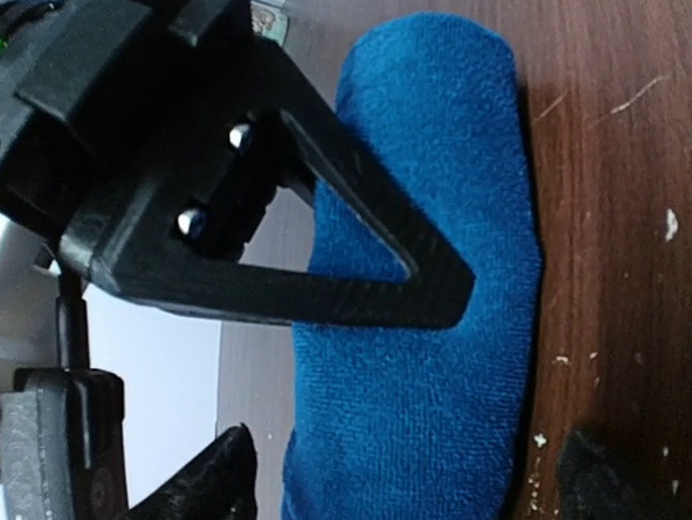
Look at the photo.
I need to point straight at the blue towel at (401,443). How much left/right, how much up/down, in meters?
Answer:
left 0.001 m / up 0.004 m
